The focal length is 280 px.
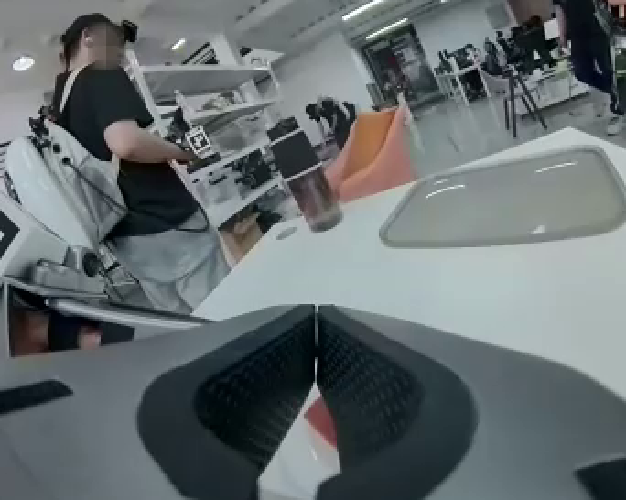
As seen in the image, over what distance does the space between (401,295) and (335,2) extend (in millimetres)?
5405

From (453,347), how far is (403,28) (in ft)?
19.015

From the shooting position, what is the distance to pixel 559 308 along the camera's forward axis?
0.687 feet

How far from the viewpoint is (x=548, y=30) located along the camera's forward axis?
5.135 ft

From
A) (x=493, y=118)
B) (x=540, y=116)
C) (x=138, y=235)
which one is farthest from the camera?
(x=493, y=118)

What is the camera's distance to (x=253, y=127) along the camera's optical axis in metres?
2.733

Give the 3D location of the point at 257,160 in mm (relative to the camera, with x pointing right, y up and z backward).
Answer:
(-609, 939, -2830)

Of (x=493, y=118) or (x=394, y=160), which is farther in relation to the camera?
(x=493, y=118)

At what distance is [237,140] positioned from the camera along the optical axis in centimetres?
253.1

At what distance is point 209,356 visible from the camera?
0.079m

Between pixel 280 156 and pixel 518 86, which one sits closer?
pixel 280 156

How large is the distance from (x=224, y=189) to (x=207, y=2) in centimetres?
254.8

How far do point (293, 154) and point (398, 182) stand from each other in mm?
1220

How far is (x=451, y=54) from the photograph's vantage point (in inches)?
160.87

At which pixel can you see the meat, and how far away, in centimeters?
(317, 425), 22.4 centimeters

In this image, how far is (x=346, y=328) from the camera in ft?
0.342

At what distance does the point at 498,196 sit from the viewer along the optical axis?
1.284 feet

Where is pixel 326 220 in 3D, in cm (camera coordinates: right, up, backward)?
(3.0, 6.3, -60.9)
